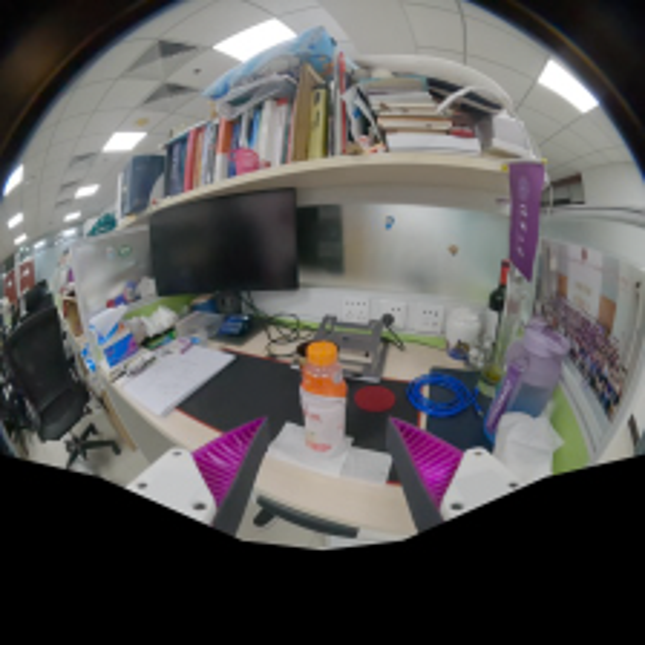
Does the orange-capped plastic bottle at column 323, row 393 fail to be farther from the lens than the dark monitor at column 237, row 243? Answer: yes
If a second camera were placed far out along the first camera's view direction, facing back at it, which object would it see as closer, the orange-capped plastic bottle at column 323, row 393 or the dark monitor? Answer: the dark monitor
